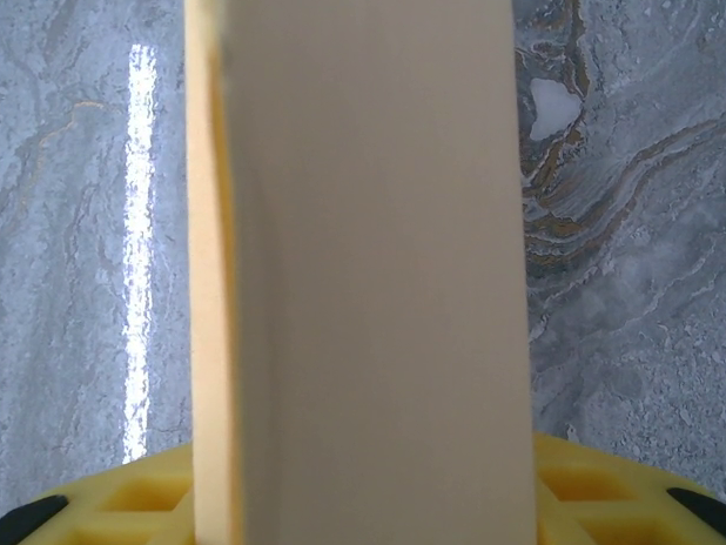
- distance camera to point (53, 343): 15.6 cm
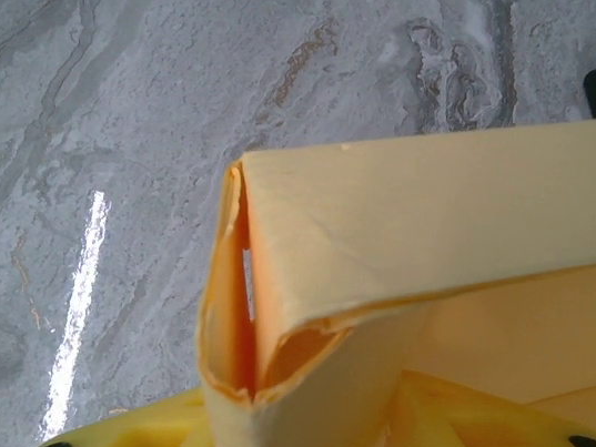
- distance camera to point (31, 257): 20.2 cm
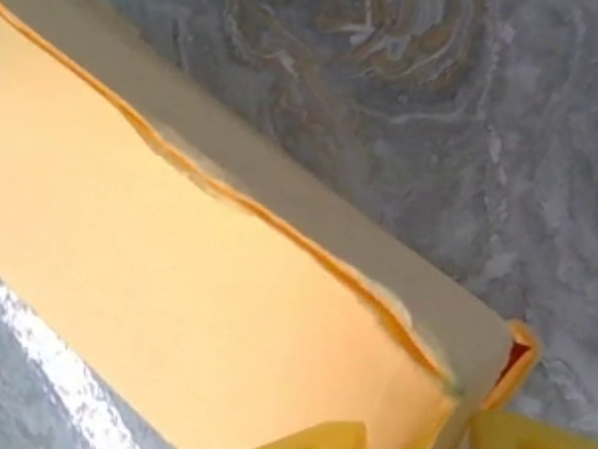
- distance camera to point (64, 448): 22.8 cm
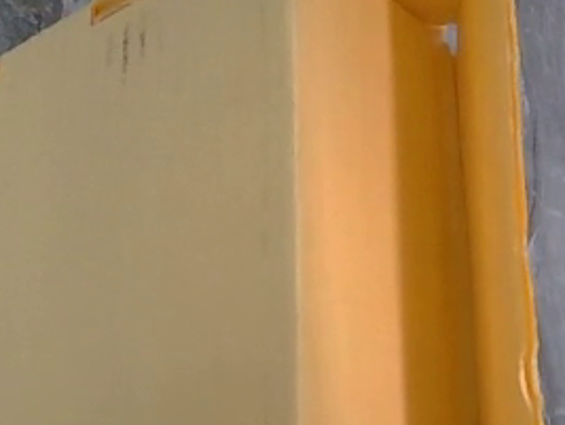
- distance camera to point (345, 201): 9.3 cm
